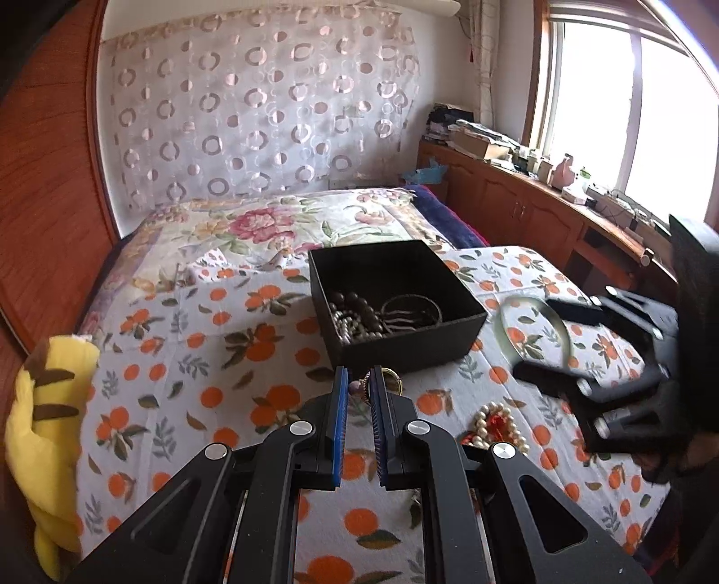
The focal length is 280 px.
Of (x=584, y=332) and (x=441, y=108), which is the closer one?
(x=584, y=332)

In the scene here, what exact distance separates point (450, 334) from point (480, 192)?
1687mm

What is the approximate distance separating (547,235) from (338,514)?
4.955 ft

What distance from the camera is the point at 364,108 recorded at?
165.3 cm

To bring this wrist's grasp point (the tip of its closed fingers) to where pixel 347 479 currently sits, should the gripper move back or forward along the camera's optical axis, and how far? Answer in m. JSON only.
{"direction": "forward", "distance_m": 0.031}

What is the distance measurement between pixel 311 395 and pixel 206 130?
1992 millimetres

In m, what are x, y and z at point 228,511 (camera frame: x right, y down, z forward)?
(-0.035, 0.055, 0.052)

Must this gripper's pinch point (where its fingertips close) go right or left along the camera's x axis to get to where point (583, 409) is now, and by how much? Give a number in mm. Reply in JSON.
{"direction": "right", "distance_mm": 113}

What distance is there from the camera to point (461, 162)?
1627 millimetres

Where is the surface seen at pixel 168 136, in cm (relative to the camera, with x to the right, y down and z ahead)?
(-130.4, -115.6, 128.1)

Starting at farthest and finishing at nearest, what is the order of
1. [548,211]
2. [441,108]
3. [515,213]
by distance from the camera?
[441,108]
[515,213]
[548,211]

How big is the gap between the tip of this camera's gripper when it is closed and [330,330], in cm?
8.3

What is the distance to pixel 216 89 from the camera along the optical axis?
3.991ft

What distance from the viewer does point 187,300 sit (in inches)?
11.13

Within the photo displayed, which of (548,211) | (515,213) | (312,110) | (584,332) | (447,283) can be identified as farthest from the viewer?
(312,110)

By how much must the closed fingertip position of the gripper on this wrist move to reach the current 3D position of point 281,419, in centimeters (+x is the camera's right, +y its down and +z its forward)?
(-5.9, 5.2, 6.2)

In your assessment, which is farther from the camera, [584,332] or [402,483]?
[584,332]

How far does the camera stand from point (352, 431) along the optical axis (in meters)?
0.190

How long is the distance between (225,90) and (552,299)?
2.058m

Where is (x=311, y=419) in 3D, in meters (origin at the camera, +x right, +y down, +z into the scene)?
(-0.016, 0.038, 0.087)

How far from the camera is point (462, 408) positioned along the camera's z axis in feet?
0.682

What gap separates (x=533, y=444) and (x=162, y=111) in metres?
2.258

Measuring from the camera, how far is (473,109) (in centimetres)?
164.6

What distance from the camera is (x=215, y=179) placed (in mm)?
1641

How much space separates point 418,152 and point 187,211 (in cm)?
180.8

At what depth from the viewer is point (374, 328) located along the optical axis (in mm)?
249
